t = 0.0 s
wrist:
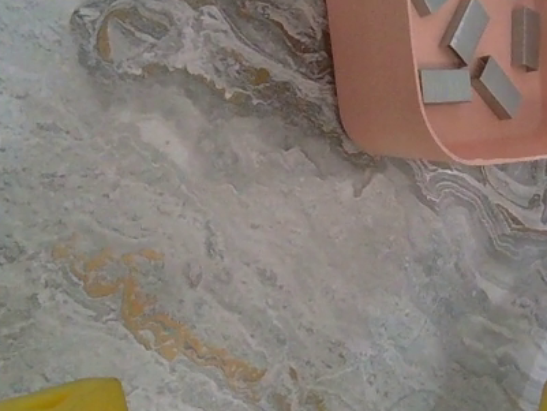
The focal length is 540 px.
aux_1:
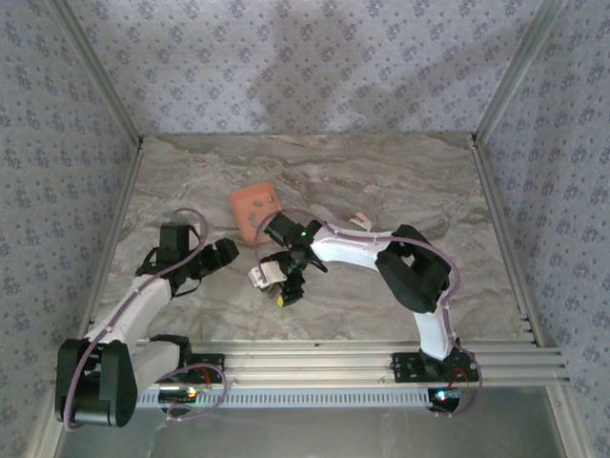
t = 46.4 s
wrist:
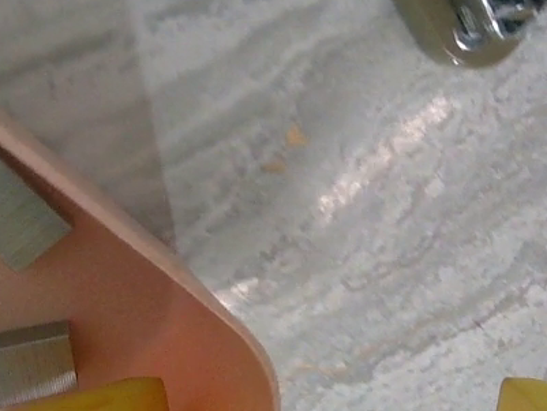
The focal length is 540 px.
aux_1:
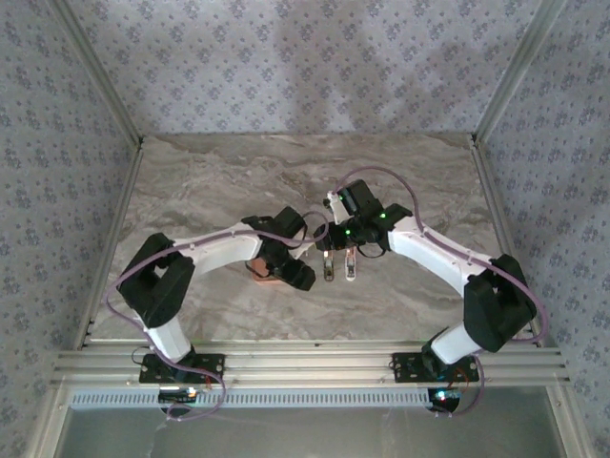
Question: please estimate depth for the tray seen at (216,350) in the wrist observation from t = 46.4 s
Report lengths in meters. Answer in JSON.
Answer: {"estimate_m": 0.108}

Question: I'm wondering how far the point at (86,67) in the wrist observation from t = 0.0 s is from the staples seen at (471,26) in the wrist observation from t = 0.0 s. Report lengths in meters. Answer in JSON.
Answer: {"estimate_m": 0.142}

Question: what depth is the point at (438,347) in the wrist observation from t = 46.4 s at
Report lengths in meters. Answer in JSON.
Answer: {"estimate_m": 0.141}

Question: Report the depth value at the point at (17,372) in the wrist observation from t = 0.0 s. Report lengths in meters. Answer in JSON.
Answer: {"estimate_m": 0.133}

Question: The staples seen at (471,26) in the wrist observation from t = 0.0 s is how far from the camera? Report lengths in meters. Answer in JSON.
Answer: {"estimate_m": 0.201}

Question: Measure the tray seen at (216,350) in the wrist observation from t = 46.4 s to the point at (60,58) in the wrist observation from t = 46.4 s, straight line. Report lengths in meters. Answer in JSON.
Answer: {"estimate_m": 0.061}

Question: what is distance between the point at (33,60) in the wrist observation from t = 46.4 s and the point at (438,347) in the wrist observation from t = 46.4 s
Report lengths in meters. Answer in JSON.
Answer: {"estimate_m": 0.116}

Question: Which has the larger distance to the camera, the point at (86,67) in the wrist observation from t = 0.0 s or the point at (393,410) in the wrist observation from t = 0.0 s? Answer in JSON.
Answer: {"estimate": "point at (393,410) in the wrist observation from t = 0.0 s"}

